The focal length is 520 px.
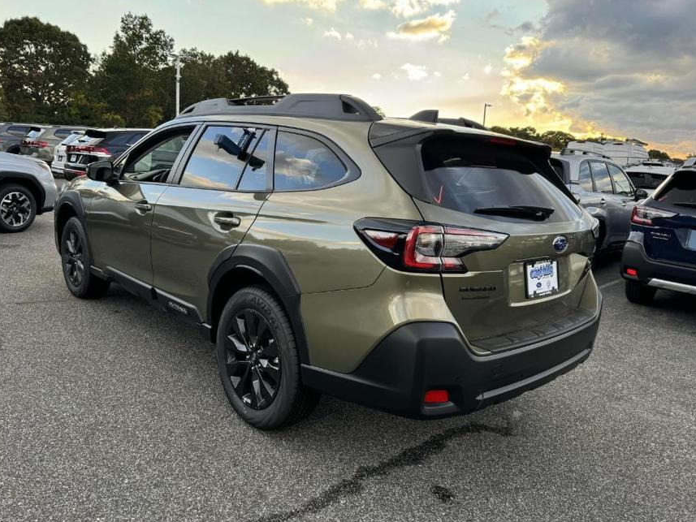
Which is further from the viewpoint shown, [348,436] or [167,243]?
[167,243]

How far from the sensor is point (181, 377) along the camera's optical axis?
3470mm

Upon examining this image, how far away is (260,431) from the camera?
9.32 feet

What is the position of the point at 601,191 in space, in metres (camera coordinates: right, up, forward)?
(3.67, 1.00, 7.54)

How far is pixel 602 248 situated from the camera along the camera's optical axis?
746cm

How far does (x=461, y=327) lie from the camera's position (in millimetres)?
2236

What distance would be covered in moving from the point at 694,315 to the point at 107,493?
19.5 ft

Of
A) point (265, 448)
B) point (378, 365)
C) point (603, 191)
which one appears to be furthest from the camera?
point (603, 191)

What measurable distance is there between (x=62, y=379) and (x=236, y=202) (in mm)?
1664

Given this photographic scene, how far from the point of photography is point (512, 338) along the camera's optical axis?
241 cm

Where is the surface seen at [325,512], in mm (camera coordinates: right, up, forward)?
(-97, -1078, 2256)

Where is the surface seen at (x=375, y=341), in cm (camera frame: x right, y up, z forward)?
(12, -34, 222)

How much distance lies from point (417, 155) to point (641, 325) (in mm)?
4076

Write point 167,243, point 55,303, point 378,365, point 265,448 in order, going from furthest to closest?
point 55,303 → point 167,243 → point 265,448 → point 378,365

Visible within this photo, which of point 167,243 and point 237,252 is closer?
point 237,252

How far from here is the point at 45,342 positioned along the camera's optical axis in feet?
12.9

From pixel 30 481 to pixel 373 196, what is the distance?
1.98m

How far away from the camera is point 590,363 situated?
13.5 feet

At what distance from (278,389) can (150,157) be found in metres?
2.46

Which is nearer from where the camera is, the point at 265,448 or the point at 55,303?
the point at 265,448

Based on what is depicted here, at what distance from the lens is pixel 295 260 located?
252 centimetres

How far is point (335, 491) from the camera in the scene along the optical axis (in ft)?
7.87

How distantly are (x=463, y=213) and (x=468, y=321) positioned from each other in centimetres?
47
